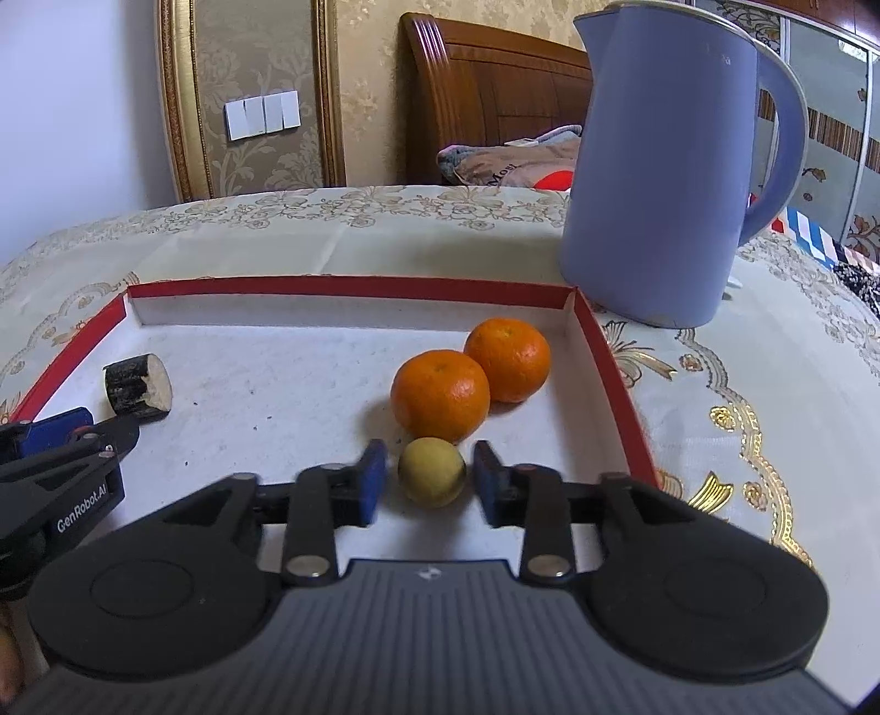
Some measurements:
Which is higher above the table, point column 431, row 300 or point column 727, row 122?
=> Point column 727, row 122
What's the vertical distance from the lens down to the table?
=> 152 mm
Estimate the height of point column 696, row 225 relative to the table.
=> 77 mm
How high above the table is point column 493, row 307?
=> 20 mm
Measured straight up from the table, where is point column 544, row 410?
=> 0 mm
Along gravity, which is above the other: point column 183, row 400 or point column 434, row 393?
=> Point column 434, row 393
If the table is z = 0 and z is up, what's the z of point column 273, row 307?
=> 16 mm
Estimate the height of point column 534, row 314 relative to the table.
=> 17 mm
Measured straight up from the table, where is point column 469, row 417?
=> 26 mm
